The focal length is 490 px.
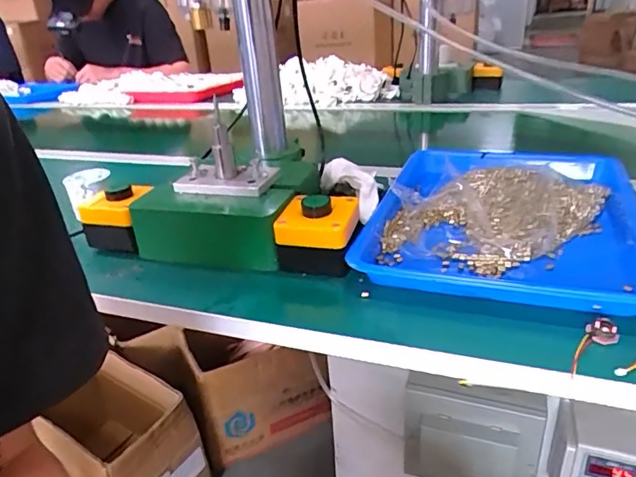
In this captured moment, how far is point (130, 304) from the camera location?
454mm

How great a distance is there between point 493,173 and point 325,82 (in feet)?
2.87

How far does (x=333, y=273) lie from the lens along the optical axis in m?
0.46

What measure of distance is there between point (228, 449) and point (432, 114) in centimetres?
89.8

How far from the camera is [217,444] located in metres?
1.11

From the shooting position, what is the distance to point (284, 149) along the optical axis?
0.63 m

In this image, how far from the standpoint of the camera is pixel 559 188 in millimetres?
565

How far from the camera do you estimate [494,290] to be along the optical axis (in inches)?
15.29

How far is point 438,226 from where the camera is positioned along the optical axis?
53.7 centimetres

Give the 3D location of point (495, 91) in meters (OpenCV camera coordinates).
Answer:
(0.432, -0.359, 1.205)

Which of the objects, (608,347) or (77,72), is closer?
(608,347)

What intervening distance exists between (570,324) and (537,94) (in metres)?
0.95

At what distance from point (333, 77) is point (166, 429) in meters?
0.96

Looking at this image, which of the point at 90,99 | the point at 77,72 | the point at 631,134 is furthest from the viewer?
the point at 77,72

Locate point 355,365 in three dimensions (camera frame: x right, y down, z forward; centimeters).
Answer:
(6.5, 22.1, 85.9)

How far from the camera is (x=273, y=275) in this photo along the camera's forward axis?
1.576 feet

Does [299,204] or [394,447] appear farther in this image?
[394,447]

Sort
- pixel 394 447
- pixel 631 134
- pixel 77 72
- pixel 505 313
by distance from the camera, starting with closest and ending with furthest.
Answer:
pixel 505 313 → pixel 394 447 → pixel 631 134 → pixel 77 72

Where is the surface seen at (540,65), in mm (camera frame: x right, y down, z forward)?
(460, -357, 1024)

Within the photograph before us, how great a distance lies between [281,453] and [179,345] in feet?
1.17

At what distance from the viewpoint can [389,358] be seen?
375mm

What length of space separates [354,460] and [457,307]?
2.242 feet

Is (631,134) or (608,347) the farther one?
(631,134)
